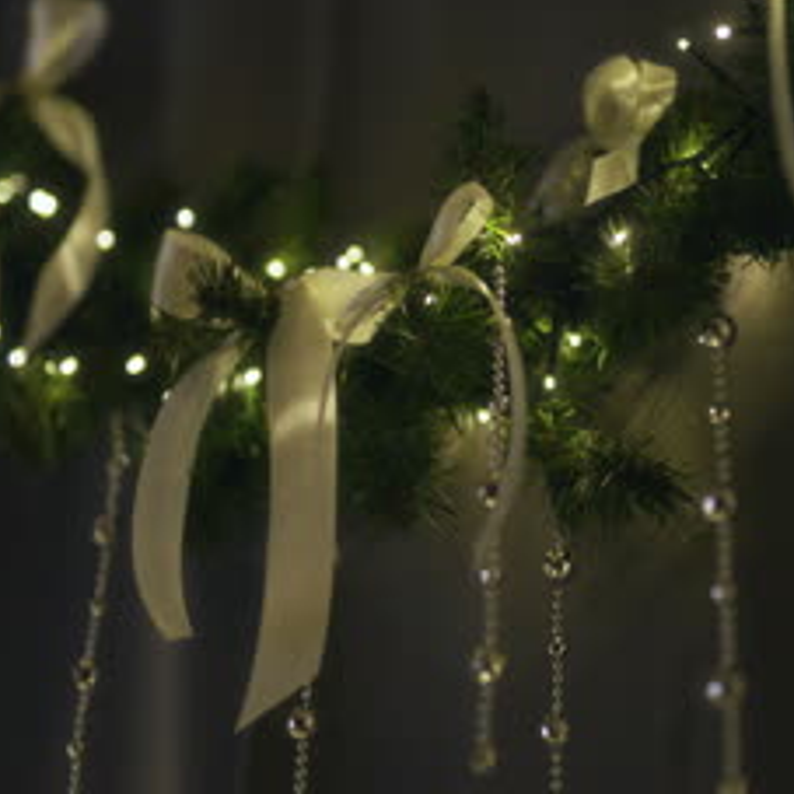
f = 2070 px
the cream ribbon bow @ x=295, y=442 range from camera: 94.2 cm
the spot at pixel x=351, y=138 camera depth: 125.2 cm
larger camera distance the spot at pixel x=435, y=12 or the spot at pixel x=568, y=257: the spot at pixel x=435, y=12
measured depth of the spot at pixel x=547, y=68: 118.3 cm
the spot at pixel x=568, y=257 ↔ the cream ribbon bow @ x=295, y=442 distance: 16.0 cm
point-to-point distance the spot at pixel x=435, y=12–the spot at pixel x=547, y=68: 9.3 cm
